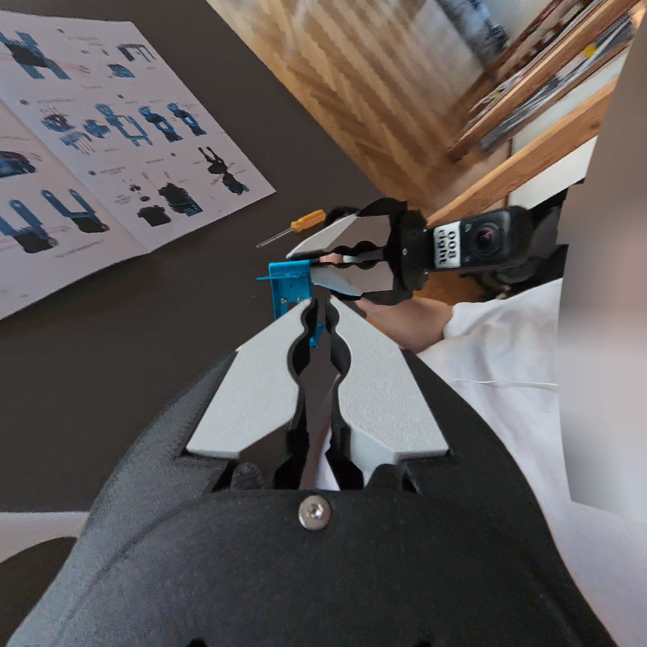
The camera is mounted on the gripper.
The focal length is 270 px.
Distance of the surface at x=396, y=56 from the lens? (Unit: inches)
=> Approx. 155.7 inches
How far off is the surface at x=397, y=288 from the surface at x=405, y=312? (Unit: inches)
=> Approx. 5.4 inches
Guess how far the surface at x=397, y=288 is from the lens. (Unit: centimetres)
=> Approx. 24.6 centimetres
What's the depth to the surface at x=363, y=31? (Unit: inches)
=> Approx. 141.4 inches
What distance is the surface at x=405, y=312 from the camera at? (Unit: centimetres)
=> Approx. 37.4 centimetres
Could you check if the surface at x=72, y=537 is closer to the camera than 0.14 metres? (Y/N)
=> N
